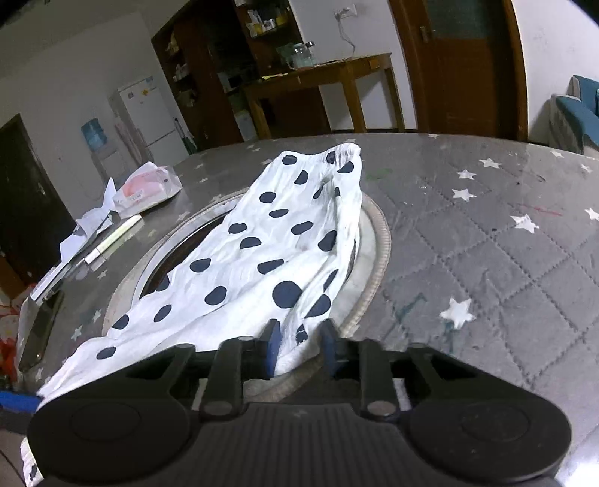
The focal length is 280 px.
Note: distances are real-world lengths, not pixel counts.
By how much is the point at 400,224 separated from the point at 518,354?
0.150 meters

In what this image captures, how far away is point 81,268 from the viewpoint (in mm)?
406

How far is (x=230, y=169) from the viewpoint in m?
0.502

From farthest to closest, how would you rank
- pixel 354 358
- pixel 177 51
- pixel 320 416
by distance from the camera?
1. pixel 177 51
2. pixel 354 358
3. pixel 320 416

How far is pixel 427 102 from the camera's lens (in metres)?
1.675

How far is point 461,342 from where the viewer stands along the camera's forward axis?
0.136 metres

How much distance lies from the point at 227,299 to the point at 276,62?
2766mm

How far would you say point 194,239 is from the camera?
1.094 feet

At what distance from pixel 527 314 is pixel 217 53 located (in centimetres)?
384.6

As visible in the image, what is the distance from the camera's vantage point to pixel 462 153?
29.7 centimetres

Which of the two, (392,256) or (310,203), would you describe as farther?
(310,203)

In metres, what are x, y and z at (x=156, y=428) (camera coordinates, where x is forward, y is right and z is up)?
(0.045, -0.031, -0.036)

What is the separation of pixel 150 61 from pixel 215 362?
420.8 cm

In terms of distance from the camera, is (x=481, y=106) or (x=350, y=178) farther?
(x=481, y=106)

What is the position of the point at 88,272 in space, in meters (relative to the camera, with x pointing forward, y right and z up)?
(0.377, -0.366, -0.023)

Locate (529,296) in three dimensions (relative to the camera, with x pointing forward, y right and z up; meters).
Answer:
(0.136, 0.153, -0.024)

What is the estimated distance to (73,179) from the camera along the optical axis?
2.447 metres

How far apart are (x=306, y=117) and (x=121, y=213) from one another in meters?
2.262

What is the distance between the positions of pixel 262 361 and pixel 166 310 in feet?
0.451

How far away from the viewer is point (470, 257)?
17.8 centimetres

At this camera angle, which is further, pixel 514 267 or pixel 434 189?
pixel 434 189

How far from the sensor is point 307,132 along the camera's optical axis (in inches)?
95.82

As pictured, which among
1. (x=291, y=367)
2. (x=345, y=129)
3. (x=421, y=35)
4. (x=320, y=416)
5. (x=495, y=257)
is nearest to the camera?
(x=320, y=416)
